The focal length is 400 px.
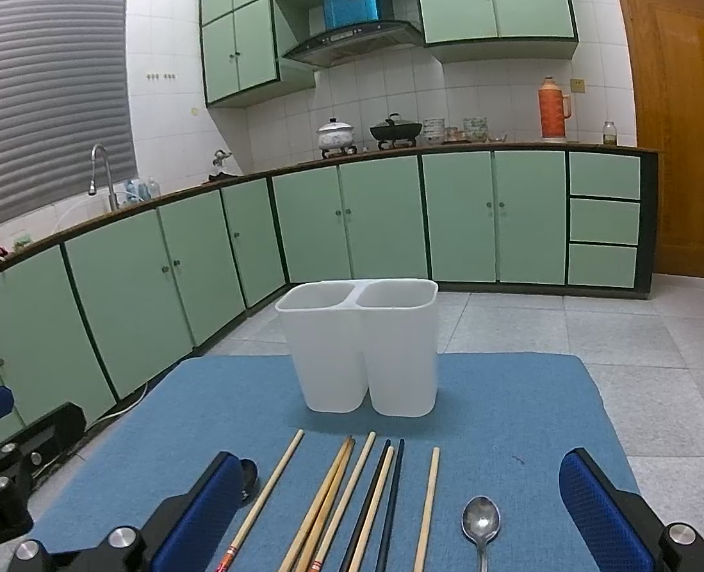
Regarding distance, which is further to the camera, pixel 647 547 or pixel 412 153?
pixel 412 153

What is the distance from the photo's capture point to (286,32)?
2217 mm

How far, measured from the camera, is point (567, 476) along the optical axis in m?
0.09

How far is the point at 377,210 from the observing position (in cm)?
214.5

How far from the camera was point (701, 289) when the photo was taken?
1675 millimetres

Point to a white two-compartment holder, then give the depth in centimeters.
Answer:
(366, 346), 36.3 centimeters

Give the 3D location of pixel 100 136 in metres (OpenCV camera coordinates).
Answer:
(-1.426, -0.880, 1.775)

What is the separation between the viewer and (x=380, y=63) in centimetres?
234.7

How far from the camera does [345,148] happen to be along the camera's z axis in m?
2.35

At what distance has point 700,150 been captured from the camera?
1623mm

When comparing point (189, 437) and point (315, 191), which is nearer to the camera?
point (189, 437)

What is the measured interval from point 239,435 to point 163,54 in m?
2.68

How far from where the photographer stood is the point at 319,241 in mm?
2367

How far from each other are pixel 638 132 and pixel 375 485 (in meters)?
2.54

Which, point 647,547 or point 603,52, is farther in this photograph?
point 603,52

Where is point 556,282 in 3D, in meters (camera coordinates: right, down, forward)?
(1.047, -0.040, 1.842)

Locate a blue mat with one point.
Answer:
(517, 417)

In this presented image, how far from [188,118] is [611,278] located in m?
2.76

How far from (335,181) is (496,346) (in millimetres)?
1283
